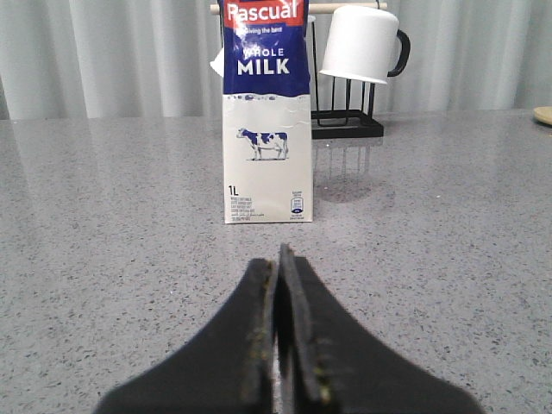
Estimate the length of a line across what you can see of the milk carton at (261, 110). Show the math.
Physical size ≈ 6.5 cm
Edges: (223, 111), (310, 109)
Size in the image = √((310 - 223)² + (111 - 109)²) = 87 px
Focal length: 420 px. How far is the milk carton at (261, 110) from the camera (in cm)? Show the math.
Depth = focal length · physical size / size in the image = 420 · 6.5 / 87 = 31.4 cm
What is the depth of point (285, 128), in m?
0.32
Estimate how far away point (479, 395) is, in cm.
19.5
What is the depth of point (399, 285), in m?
0.27
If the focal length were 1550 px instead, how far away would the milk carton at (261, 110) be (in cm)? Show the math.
Depth = focal length · physical size / size in the image = 1550 · 6.5 / 87 = 115.8 cm
